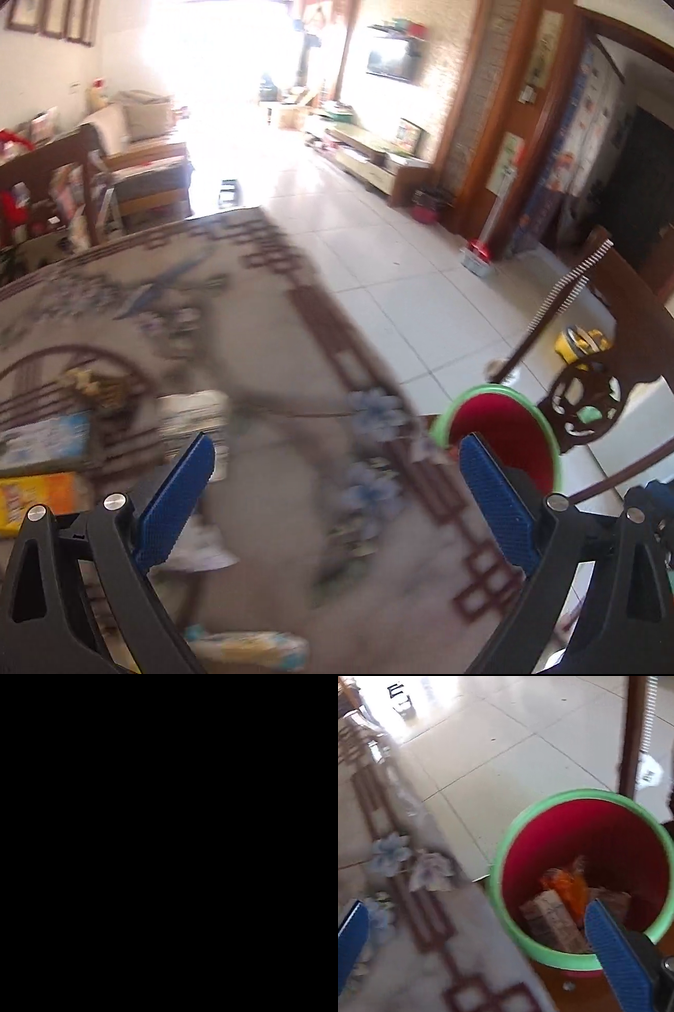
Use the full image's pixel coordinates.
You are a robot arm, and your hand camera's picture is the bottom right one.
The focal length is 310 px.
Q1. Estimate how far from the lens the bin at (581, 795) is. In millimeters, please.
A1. 426 mm.

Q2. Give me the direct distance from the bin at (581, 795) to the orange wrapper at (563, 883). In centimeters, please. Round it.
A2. 14 cm.

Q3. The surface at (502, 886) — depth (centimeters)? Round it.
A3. 40 cm.

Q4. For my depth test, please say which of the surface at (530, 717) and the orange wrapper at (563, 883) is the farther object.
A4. The surface at (530, 717).

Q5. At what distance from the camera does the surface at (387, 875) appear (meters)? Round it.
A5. 0.34 m.

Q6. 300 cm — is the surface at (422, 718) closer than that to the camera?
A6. Yes.

